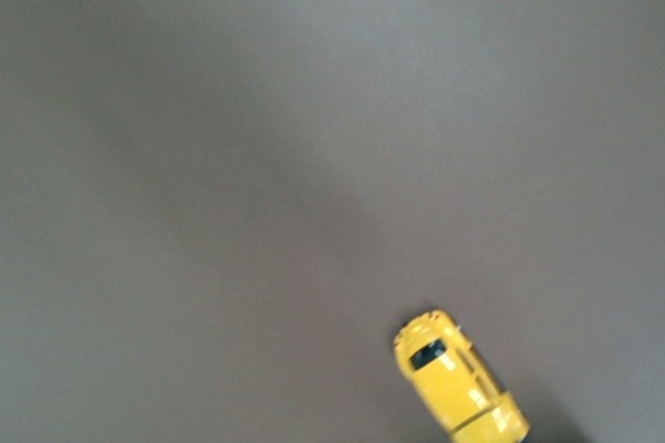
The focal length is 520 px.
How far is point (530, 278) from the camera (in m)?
0.34
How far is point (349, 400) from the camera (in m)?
0.37
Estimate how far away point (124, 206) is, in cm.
37.5
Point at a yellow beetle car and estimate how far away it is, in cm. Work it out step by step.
Pixel: (481, 416)
Opposite edges: (427, 408), (486, 367)
Span in the image = √((486 - 427)² + (408 - 367)²) = 72 px
Physical span ≈ 4.6 cm
Depth = focal length × physical span / span in the image = 520 × 4.6 / 72 = 33.2 cm
